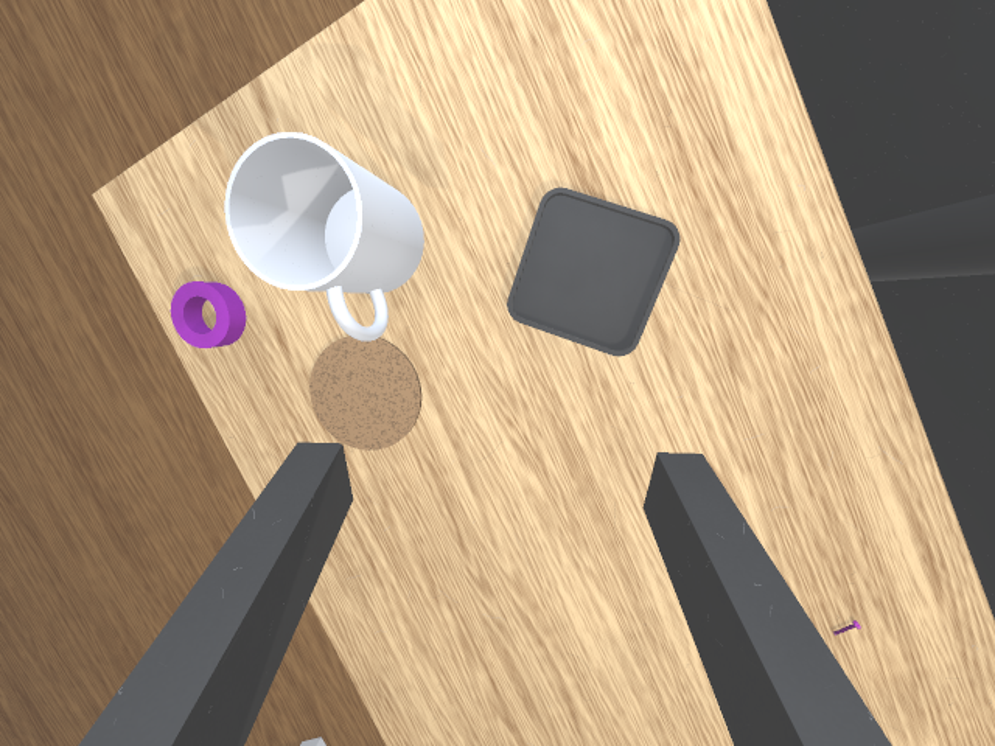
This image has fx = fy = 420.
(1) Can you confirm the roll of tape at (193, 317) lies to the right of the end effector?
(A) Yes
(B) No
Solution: (B)
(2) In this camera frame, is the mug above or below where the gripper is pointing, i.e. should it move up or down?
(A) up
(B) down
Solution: (A)
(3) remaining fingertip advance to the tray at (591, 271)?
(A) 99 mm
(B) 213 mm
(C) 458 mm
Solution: (B)
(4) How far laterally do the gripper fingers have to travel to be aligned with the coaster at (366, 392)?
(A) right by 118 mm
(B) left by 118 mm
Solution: (B)
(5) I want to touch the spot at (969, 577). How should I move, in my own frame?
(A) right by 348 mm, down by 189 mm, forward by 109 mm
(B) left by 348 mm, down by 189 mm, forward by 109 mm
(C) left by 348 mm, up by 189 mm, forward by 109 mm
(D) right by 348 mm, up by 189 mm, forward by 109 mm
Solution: (A)
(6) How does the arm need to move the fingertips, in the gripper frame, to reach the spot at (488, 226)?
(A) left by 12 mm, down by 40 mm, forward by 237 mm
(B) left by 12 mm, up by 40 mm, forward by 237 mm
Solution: (B)
